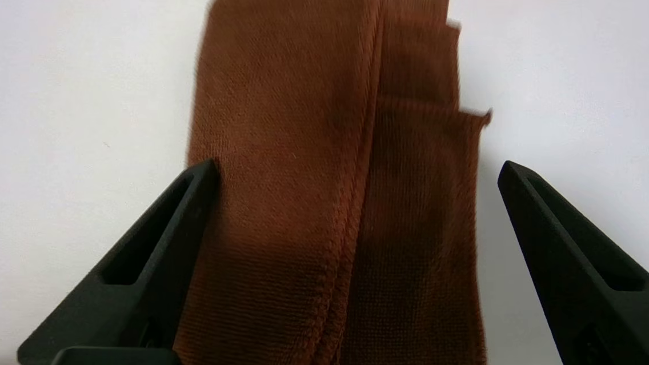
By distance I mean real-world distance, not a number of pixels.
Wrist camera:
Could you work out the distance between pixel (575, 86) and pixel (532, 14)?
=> 47 millimeters
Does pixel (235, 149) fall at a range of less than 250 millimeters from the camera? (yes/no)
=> yes
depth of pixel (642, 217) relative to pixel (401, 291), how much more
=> 71 millimeters
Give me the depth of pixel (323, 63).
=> 125 millimeters
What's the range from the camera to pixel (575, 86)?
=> 201 millimeters
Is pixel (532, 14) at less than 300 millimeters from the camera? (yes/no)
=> yes
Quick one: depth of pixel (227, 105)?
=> 126 millimeters
